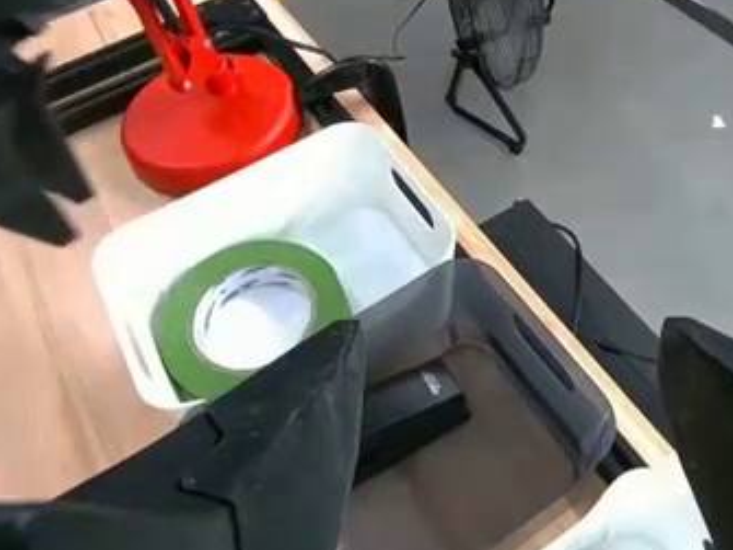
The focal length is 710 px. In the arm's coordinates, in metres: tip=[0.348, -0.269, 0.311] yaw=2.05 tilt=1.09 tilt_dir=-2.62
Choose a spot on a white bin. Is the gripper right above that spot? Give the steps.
White bin: at (318, 198)
Spot straight below the gripper: below the picture
Gap right in the picture ≈ -0.134 m
Gap up in the picture ≈ 0.301 m
Picture right, in the arm's axes = (cos(yaw), sin(yaw)) = (cos(2.05), sin(2.05)) = (-0.461, 0.887)
Picture up, in the arm's axes = (-sin(yaw), cos(yaw)) = (-0.887, -0.461)
Move = gap right × picture right + gap up × picture up = -0.134 × (-0.461, 0.887) + 0.301 × (-0.887, -0.461) = (-0.205, -0.258) m
Target = tip + move = (0.348, -0.269) + (-0.205, -0.258) = (0.143, -0.527) m
Distance to move = √((-0.205)² + (-0.258)²) = 0.330 m
Lined up (within 0.02 m)? 0.330 ≥ 0.02, so no
